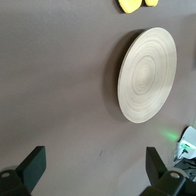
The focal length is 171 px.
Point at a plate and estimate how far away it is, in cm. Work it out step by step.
Pixel: (148, 75)
Endpoints: (131, 121), (162, 28)
Size in pixels = √((162 − 131)² + (121 − 28)²) = 98 px
Real size ≈ 29.3 cm
Depth = focal length × real size / size in pixels = 171 × 29.3 / 98 = 51.1 cm
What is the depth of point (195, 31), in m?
0.755
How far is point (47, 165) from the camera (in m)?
0.409
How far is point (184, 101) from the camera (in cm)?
89.7
